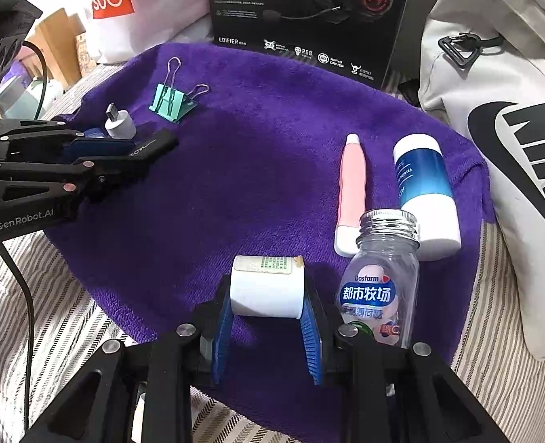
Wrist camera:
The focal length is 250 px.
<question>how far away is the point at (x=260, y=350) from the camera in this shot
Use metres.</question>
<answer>Estimated at 0.112 m.</answer>
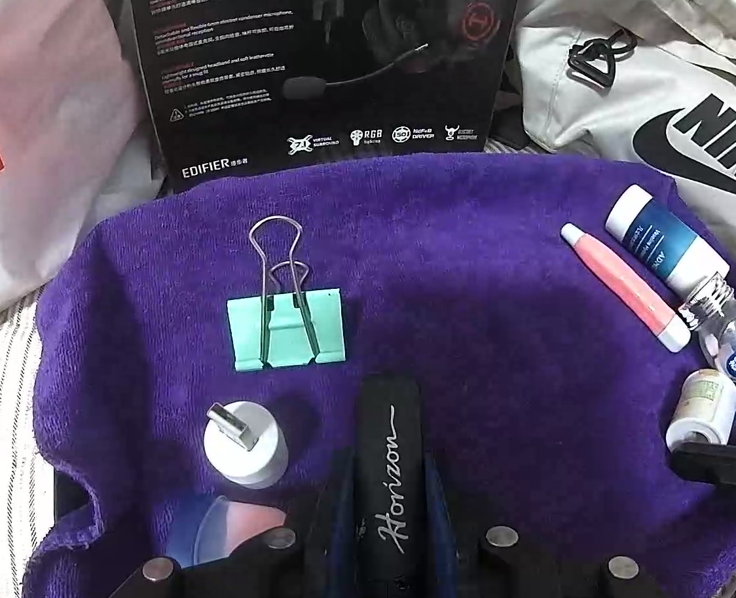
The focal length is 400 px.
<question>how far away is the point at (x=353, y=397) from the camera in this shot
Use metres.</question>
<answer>Estimated at 0.138 m.</answer>
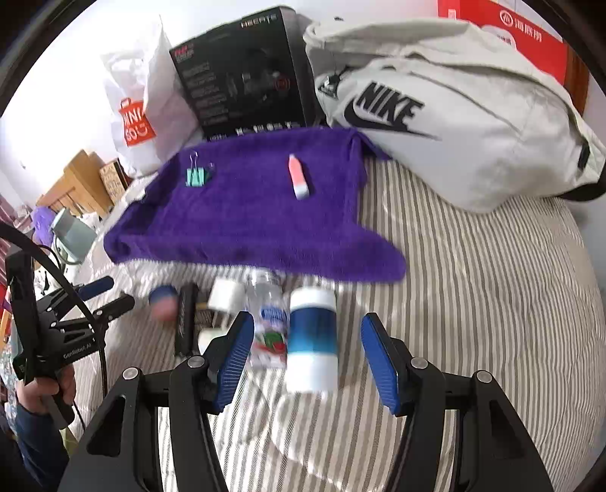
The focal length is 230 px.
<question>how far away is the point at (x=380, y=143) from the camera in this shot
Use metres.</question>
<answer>Estimated at 0.256 m.</answer>
